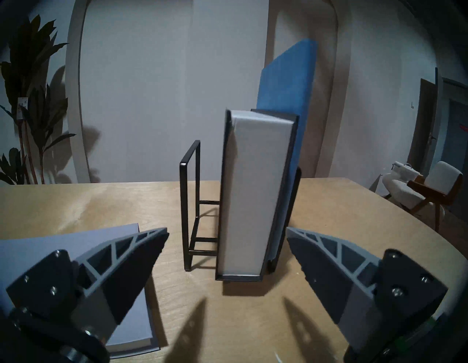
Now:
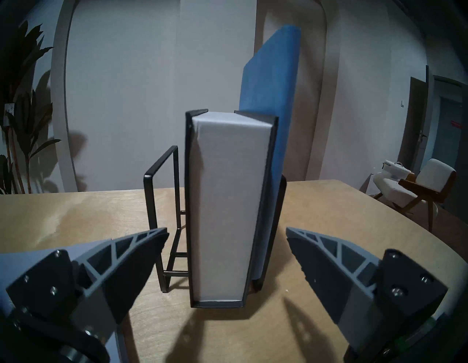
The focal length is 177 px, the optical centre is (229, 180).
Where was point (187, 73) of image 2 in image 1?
[200, 71]
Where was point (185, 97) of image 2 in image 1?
[198, 95]
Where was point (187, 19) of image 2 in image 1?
[200, 18]
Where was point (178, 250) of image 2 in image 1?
[197, 235]
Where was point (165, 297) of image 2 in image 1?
[188, 275]
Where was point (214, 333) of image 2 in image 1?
[234, 306]
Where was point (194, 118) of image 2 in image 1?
[232, 115]
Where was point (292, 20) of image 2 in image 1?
[304, 20]
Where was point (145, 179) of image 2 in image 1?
[181, 166]
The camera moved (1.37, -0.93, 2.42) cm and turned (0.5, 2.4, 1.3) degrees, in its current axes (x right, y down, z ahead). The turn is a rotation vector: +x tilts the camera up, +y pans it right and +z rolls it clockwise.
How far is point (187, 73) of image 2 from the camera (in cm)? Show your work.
In image 1: (200, 71)
Lens distortion: too large to triangulate
Estimated depth ≈ 105.1 cm
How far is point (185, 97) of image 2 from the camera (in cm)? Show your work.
In image 1: (198, 95)
Lens distortion: small
Corrected for the turn = (198, 95) rotated by (-0.5, -2.4, -1.3) degrees = (189, 97)
Disparity in x = 189 - 185 = 4 px, too small to triangulate
Estimated depth ≈ 110.1 cm
